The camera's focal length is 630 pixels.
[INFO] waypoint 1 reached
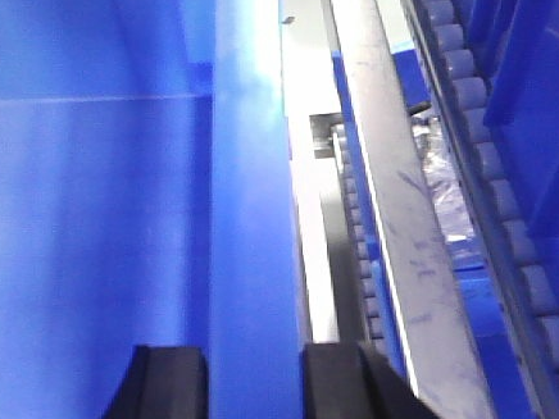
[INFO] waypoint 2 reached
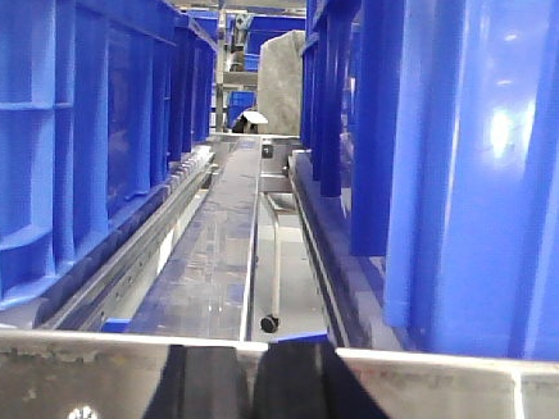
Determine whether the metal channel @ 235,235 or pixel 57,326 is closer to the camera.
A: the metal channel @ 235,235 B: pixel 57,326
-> B
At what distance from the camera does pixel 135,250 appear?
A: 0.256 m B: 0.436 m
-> B
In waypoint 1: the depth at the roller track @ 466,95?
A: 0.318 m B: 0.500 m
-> B
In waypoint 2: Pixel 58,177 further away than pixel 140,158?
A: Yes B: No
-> B
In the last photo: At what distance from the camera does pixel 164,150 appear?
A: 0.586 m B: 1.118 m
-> A
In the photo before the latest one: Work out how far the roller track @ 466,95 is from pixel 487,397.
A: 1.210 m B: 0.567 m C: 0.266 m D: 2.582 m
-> C
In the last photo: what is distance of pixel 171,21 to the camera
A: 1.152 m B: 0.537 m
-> B
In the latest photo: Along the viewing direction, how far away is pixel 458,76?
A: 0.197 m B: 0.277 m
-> A
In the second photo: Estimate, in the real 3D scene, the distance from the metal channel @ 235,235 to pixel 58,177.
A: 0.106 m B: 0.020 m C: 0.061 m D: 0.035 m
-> A
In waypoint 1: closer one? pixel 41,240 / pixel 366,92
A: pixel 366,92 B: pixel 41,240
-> B
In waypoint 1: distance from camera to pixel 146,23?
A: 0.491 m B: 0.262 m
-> B
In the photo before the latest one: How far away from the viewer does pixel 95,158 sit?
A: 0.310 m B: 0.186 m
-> A
